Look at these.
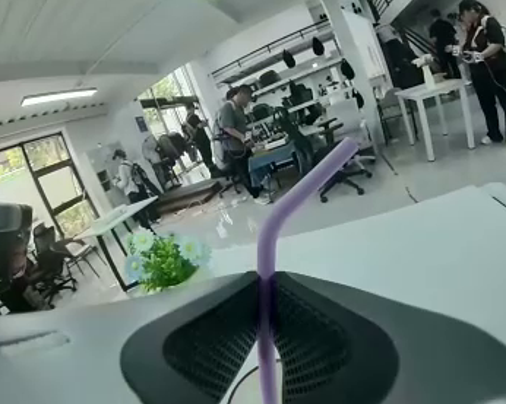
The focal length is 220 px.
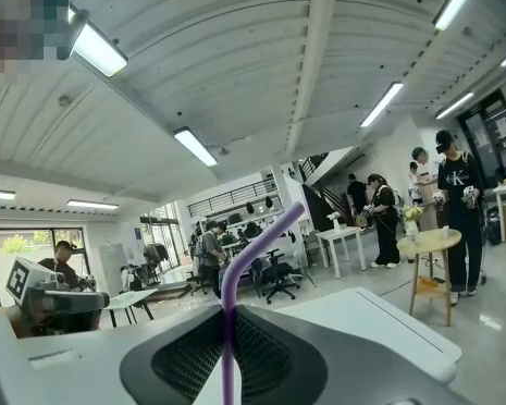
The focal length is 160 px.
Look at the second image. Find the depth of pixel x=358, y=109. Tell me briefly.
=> Roughly 2.79 metres.
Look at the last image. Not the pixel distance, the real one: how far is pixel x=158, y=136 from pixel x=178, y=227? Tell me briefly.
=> Roughly 3.46 metres.
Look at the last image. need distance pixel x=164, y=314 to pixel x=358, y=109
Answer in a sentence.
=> It comes to 5.53 metres.
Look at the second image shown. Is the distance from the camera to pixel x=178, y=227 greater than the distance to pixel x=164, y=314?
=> Yes.
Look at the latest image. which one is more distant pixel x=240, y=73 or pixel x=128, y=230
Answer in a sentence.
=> The farther one is pixel x=128, y=230.
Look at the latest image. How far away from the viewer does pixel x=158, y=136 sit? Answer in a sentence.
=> The camera is 2.13 metres from pixel x=158, y=136.
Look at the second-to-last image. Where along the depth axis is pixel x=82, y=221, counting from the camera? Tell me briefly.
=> Close to 4.44 metres.
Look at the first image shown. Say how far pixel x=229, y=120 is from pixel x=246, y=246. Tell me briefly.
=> roughly 2.27 metres
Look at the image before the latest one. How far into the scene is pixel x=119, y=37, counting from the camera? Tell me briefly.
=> 2.25 metres.
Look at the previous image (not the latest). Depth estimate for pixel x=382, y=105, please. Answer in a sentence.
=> It's 2.79 metres away.
